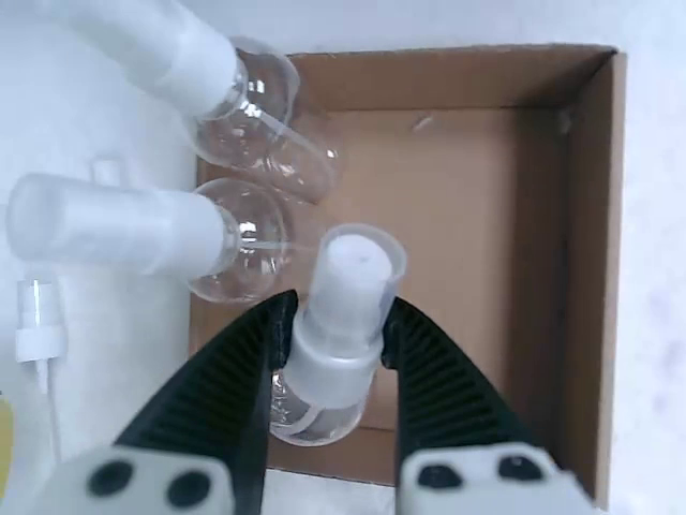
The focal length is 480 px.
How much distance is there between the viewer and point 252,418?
0.093 m

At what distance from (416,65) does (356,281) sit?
0.373 feet

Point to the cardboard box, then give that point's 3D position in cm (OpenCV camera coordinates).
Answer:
[482, 215], at (5.9, -2.0, 22.4)

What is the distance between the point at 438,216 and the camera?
0.229 m

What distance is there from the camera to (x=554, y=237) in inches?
8.54

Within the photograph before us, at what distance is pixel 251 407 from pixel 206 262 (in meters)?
0.048

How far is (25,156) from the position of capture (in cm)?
28.3

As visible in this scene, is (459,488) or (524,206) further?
(524,206)

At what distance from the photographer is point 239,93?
0.142m

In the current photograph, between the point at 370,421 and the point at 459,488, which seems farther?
the point at 370,421

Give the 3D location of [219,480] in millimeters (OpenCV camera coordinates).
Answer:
(-21, 34, 74)

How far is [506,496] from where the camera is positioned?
2.85 inches

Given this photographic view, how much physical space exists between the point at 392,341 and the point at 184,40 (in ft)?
0.306

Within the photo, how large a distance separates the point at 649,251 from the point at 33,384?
322mm

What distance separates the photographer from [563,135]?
21.9 centimetres

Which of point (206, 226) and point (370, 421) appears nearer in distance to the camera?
point (206, 226)

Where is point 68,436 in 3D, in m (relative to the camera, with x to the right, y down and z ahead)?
(-0.157, 0.097, 0.265)

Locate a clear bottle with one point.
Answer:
[322,413]

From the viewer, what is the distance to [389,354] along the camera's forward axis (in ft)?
0.418
